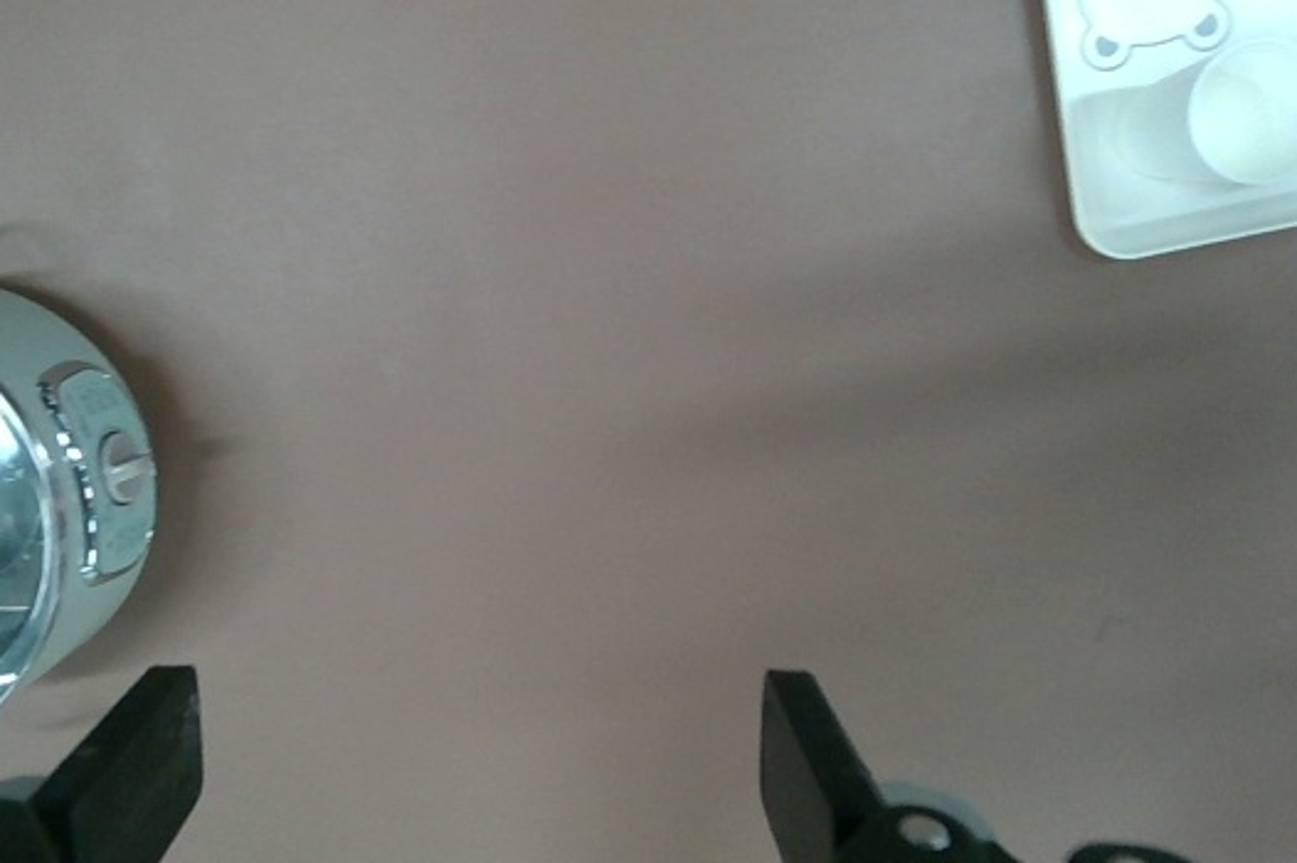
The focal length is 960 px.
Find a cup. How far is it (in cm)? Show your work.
Location: (1236, 117)
Endpoints: (1218, 53), (1218, 181)
Size in the image = 181 − 53 = 128 px
True size ≈ 7.0 cm
Depth = focal length × true size ÷ size in the image = 960 × 7.0 ÷ 128 = 52.5 cm
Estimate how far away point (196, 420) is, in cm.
60.7
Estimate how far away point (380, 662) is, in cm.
62.6
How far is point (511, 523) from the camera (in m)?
0.616
